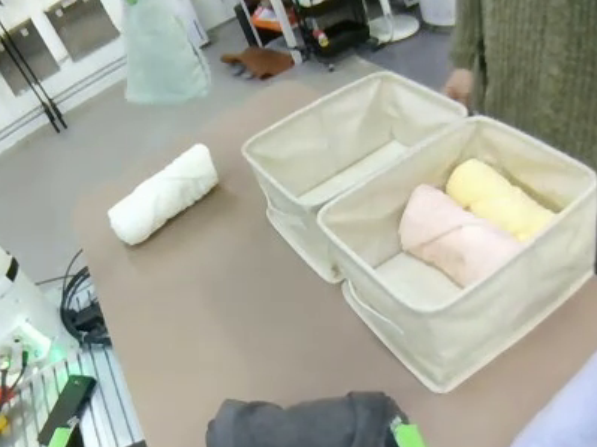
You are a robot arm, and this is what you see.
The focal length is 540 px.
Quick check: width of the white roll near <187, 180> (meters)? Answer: about 0.081 m
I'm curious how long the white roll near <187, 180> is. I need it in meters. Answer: about 0.213 m
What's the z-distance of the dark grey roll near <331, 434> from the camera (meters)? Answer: about 0.509 m
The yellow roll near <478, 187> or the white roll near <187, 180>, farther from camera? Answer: the white roll
